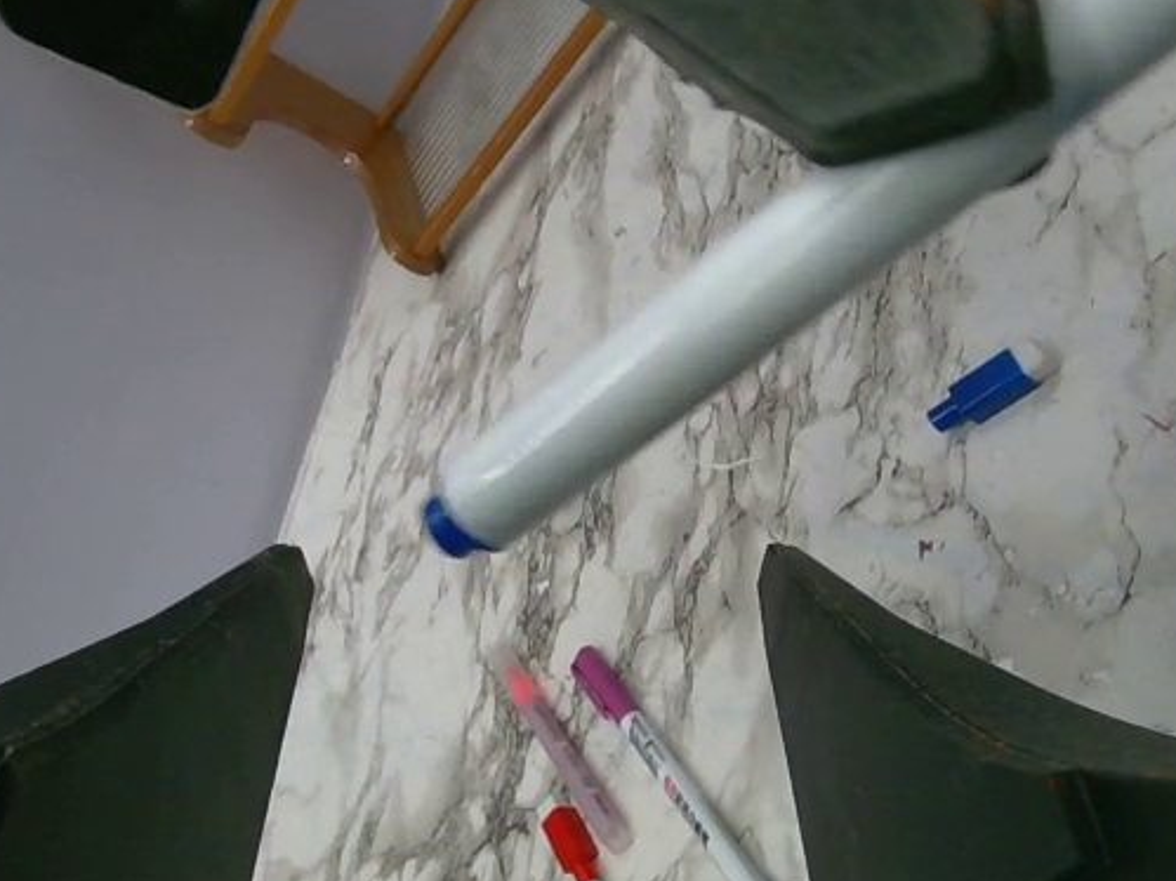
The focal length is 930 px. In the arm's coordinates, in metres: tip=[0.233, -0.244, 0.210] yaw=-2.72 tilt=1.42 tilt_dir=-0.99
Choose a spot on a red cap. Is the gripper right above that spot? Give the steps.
Red cap: pixel (566, 835)
Where the gripper would land: (1052, 721)
Gap right in the image ≈ -0.196 m
Gap up in the image ≈ -0.017 m
Image right, in the arm's axes = (cos(yaw), sin(yaw)) = (cos(-2.72), sin(-2.72)) = (-0.912, -0.409)
Image up, in the arm's axes = (-sin(yaw), cos(yaw)) = (0.409, -0.912)
Move = gap right × image right + gap up × image up = -0.196 × (-0.912, -0.409) + (-0.017) × (0.409, -0.912) = (0.172, 0.096) m
Goal = tip + move = (0.233, -0.244) + (0.172, 0.096) = (0.405, -0.148) m
Distance to move = √(0.172² + 0.096²) = 0.197 m
Lined up (within 0.02 m)? 0.197 ≥ 0.02, so no
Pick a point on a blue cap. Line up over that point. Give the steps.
Blue cap: pixel (986, 392)
Where the gripper would land: (1052, 721)
Gap right in the image ≈ 0.009 m, ignoring height (the point only appears left of the landing spot because of the viewpoint)
Gap up in the image ≈ 0.100 m
Image right, in the arm's axes = (cos(yaw), sin(yaw)) = (cos(-2.72), sin(-2.72)) = (-0.912, -0.409)
Image up, in the arm's axes = (-sin(yaw), cos(yaw)) = (0.409, -0.912)
Move = gap right × image right + gap up × image up = 0.009 × (-0.912, -0.409) + 0.100 × (0.409, -0.912) = (0.033, -0.095) m
Goal = tip + move = (0.233, -0.244) + (0.033, -0.095) = (0.266, -0.339) m
Distance to move = √(0.033² + (-0.095)²) = 0.101 m
Lined up before the move (within 0.02 m)? 0.101 ≥ 0.02, so no
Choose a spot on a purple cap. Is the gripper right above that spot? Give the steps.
Purple cap: pixel (595, 674)
Where the gripper would land: (1052, 721)
Gap right in the image ≈ -0.175 m
Gap up in the image ≈ 0.045 m
Image right, in the arm's axes = (cos(yaw), sin(yaw)) = (cos(-2.72), sin(-2.72)) = (-0.912, -0.409)
Image up, in the arm's axes = (-sin(yaw), cos(yaw)) = (0.409, -0.912)
Move = gap right × image right + gap up × image up = -0.175 × (-0.912, -0.409) + 0.045 × (0.409, -0.912) = (0.178, 0.031) m
Goal = tip + move = (0.233, -0.244) + (0.178, 0.031) = (0.411, -0.213) m
Distance to move = √(0.178² + 0.031²) = 0.181 m
Lined up (within 0.02 m)? 0.181 ≥ 0.02, so no
